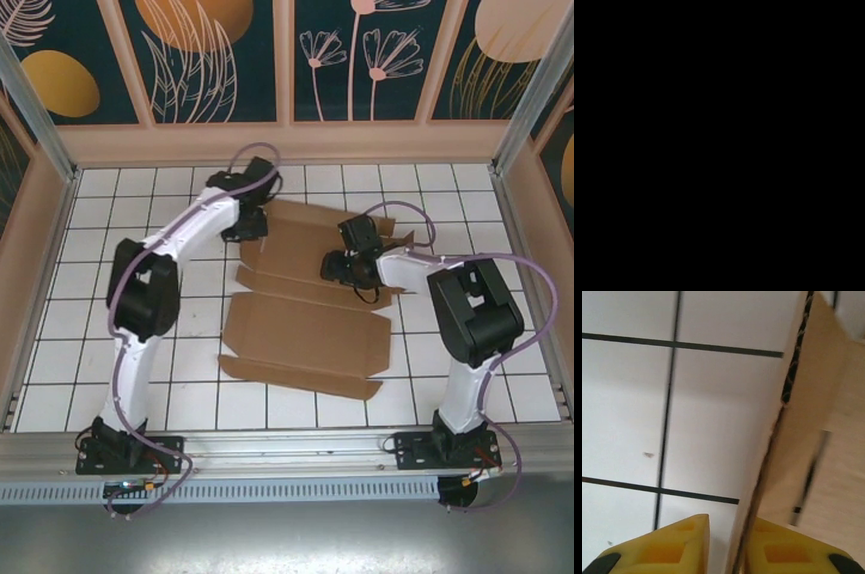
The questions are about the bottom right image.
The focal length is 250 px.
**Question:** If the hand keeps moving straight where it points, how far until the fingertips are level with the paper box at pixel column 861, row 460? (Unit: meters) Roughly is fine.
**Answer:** Estimated 0.07 m.

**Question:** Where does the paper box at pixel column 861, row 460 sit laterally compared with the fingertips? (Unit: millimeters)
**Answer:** Probably 89 mm to the right.

